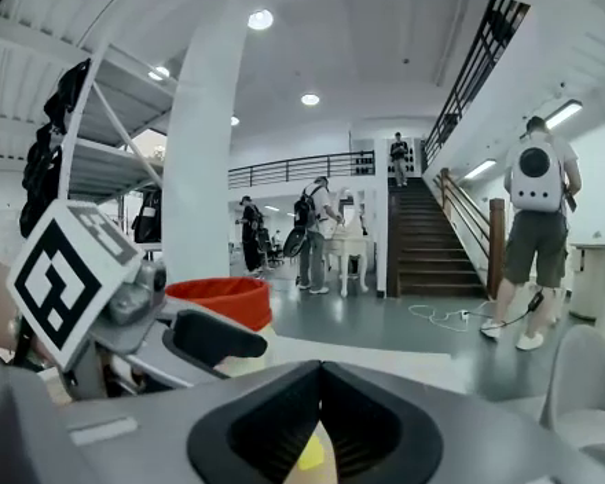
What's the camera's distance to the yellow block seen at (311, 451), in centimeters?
16.8 cm
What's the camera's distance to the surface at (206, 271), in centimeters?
94.8 cm
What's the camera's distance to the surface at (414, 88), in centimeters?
495.6 cm
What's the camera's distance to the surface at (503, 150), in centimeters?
278.2 cm
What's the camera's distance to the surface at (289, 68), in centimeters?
470.6 cm
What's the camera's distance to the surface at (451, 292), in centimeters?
224.9 cm
